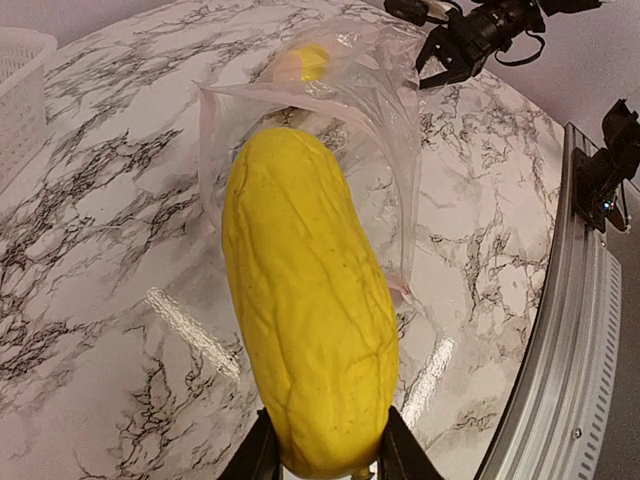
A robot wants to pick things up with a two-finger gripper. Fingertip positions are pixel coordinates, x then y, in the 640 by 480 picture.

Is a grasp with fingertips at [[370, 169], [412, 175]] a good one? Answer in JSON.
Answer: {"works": true}

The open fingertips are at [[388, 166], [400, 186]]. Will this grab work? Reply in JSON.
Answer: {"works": false, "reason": "too_narrow"}

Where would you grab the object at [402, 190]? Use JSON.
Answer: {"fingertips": [[382, 175], [405, 177]]}

